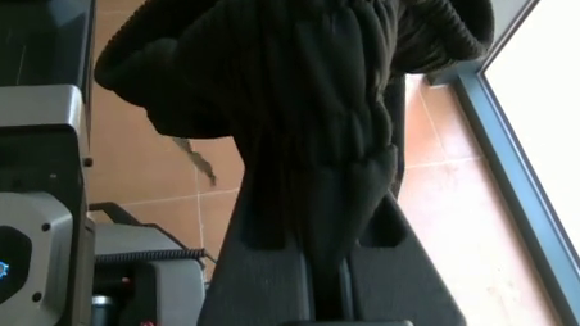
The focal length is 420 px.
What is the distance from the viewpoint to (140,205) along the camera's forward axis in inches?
48.45

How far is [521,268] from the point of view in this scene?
47.90 inches

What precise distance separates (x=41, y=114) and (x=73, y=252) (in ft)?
0.47

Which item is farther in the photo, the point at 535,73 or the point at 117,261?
the point at 535,73

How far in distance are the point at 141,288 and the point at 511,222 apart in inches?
41.51

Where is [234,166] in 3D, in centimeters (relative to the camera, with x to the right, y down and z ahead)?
(-17.7, 0.9, 131.1)

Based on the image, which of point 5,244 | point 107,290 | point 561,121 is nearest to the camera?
point 5,244

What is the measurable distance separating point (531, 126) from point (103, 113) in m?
1.45

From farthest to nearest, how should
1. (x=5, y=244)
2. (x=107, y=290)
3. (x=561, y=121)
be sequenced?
(x=561, y=121) > (x=107, y=290) > (x=5, y=244)

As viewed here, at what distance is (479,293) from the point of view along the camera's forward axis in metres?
1.18

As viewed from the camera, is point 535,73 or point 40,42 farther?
point 535,73

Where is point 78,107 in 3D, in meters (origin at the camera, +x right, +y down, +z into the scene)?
(-0.225, -0.059, 0.428)

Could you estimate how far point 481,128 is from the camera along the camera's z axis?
139.3cm

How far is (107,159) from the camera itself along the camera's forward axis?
128.6 cm

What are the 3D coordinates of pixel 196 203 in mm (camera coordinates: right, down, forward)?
(-281, 121, 1251)

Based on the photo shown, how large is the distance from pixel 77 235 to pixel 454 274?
1.07 m

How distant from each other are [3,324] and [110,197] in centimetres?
94.9

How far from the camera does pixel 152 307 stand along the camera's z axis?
35.04 inches

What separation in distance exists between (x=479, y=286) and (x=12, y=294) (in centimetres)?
115.5

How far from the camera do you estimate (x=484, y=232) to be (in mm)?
1255

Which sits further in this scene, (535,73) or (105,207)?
(535,73)

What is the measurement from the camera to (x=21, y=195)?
38.3 centimetres

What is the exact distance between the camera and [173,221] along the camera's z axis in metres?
1.22
